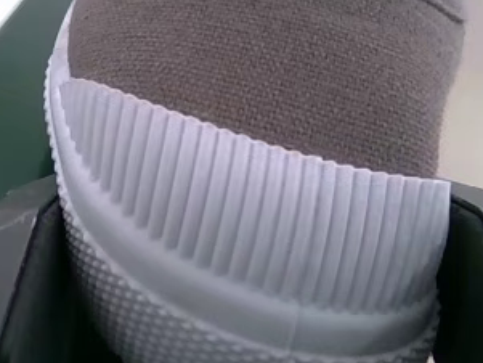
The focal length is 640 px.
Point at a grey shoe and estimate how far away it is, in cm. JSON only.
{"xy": [259, 52], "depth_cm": 7.9}
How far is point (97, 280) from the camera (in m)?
0.08
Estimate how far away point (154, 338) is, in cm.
7.6
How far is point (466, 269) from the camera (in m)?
0.08
